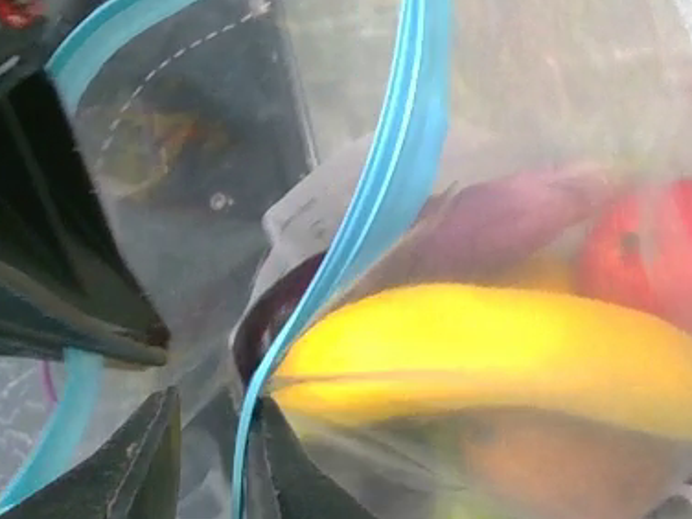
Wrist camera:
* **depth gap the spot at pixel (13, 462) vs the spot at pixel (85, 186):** 11.8 inches.
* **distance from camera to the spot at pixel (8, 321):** 6.3 inches.
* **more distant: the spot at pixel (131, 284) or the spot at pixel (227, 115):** The spot at pixel (227, 115).
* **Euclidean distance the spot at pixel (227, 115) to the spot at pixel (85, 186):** 10.4 inches.
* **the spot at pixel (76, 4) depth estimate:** 13.2 inches.
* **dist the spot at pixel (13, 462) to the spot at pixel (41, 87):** 15.2 inches.
